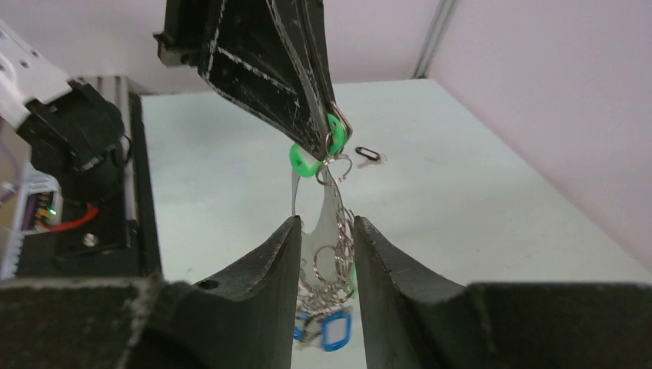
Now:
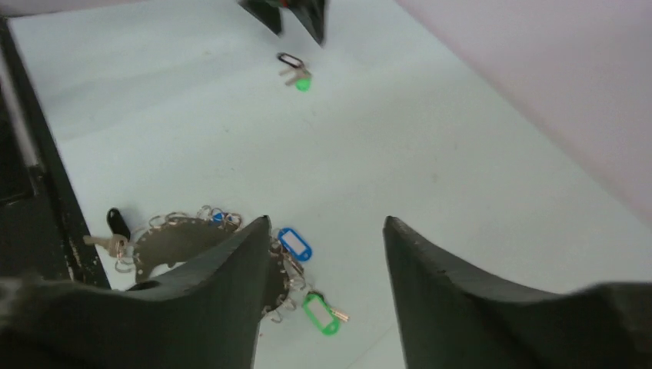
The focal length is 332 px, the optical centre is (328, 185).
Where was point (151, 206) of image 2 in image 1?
hidden
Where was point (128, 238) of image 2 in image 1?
hidden
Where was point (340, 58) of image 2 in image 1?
[411, 154]
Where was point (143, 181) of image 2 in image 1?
[220, 248]
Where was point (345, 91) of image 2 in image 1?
[415, 185]
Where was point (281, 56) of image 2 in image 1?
[360, 150]
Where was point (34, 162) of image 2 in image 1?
[134, 217]
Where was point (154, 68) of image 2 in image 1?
[245, 146]
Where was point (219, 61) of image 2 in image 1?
hidden
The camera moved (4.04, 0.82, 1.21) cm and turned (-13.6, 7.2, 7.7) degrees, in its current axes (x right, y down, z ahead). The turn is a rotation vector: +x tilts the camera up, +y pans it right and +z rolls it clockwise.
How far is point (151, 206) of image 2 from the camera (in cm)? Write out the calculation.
Same point in image 1: hidden, so can't triangulate
Estimated depth ≈ 38.9 cm
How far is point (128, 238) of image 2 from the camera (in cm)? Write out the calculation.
Same point in image 1: hidden, so can't triangulate
Estimated depth ≈ 36.1 cm
